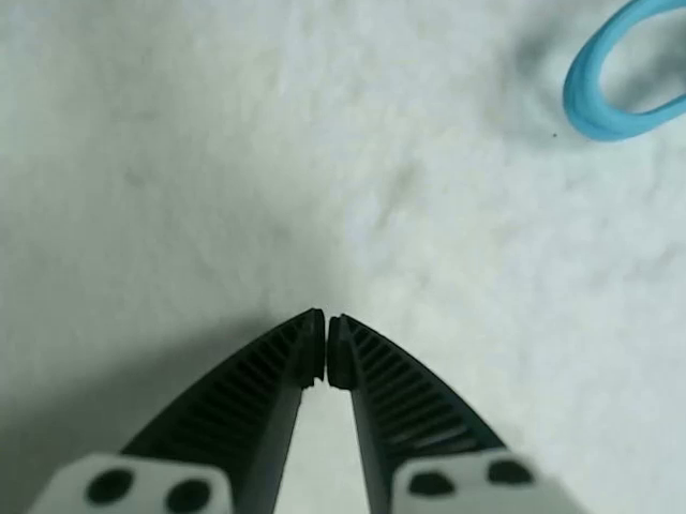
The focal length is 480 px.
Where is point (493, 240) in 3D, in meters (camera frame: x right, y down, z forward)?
(0.047, -0.006, 0.161)

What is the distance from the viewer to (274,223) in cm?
14.8

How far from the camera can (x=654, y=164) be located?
175 mm

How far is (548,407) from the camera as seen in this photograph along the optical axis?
0.511 ft

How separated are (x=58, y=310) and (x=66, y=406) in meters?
0.027

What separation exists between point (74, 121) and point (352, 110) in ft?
0.268

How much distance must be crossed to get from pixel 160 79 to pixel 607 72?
0.484ft

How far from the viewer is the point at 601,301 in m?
0.166

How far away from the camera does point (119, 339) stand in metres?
0.138

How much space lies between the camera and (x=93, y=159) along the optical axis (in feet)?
0.460

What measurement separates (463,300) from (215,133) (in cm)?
9.4

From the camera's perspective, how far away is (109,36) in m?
0.143

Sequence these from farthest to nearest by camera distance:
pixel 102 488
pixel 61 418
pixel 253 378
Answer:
pixel 61 418 → pixel 253 378 → pixel 102 488

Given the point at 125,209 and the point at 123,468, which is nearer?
the point at 123,468

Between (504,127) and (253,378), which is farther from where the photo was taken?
(504,127)

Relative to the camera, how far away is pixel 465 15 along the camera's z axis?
0.161 m

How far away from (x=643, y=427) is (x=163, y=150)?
178 mm

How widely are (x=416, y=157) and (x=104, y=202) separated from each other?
0.314 feet

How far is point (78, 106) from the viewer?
14.0 cm

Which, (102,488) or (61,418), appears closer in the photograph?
(102,488)

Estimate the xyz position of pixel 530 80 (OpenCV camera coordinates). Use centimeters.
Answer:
(6.0, -6.0, 16.6)

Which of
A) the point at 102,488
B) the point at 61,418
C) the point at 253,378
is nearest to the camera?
the point at 102,488

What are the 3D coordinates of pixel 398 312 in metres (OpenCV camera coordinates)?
(0.014, 0.017, 0.152)
